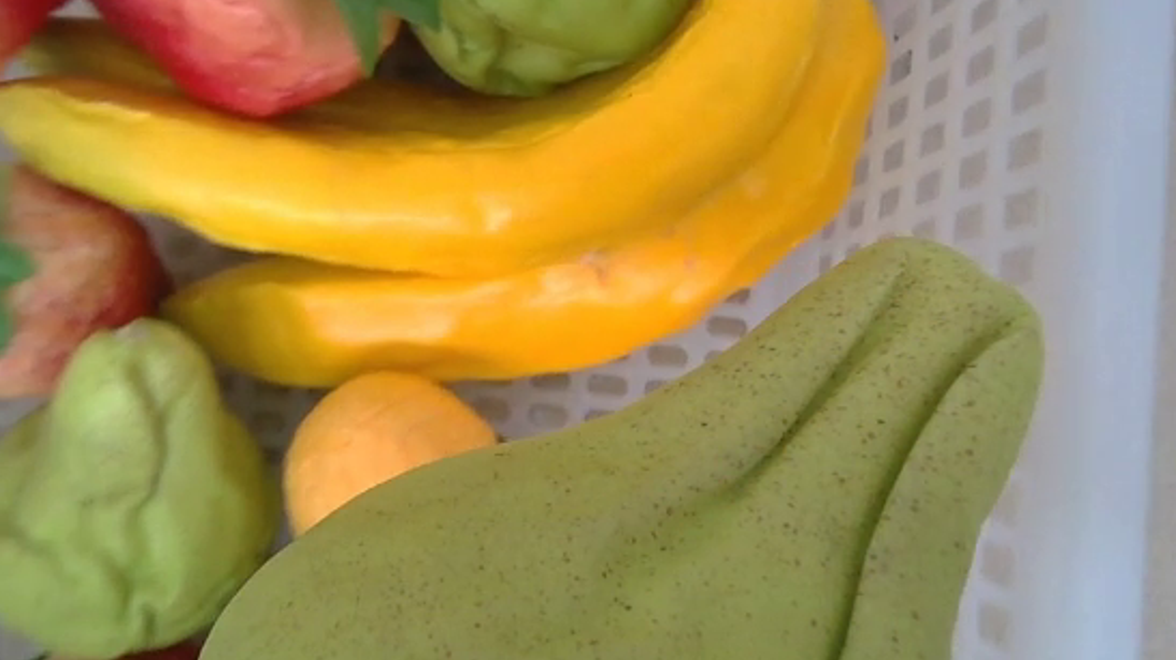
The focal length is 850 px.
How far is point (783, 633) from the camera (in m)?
0.068
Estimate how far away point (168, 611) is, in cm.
18.5
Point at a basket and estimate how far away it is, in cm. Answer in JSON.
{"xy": [1017, 140], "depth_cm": 13.7}
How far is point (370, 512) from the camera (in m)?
0.073
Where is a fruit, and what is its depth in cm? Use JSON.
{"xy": [13, 265], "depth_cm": 16.8}
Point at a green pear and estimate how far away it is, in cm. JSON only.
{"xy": [630, 646], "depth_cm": 6.7}
